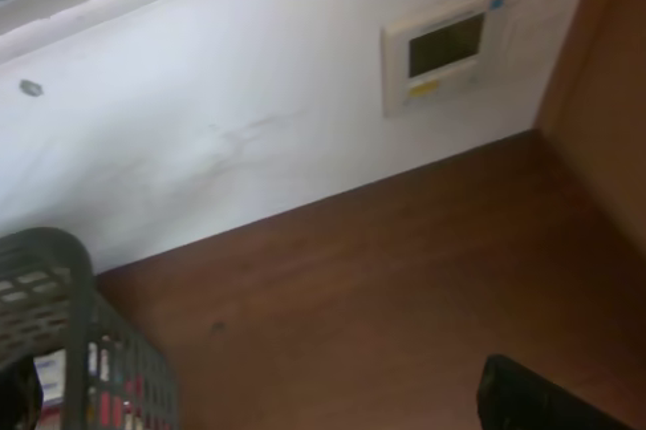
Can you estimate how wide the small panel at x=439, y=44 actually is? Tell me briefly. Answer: 13.3 cm, roughly.
